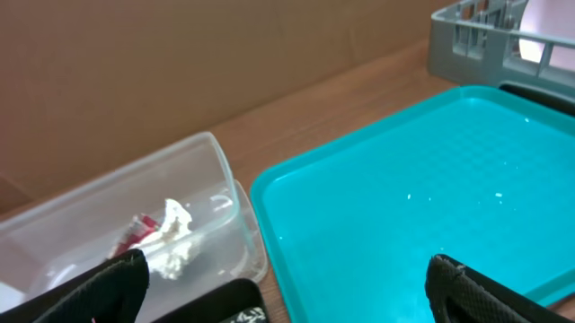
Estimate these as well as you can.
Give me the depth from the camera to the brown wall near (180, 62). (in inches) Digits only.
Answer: 22.2
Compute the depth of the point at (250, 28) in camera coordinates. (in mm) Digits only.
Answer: 566
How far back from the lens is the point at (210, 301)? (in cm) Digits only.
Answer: 28.1
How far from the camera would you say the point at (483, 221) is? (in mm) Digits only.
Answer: 304
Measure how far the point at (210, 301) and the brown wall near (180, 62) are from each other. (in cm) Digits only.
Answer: 45.3
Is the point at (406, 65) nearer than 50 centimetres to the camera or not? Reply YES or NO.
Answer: NO
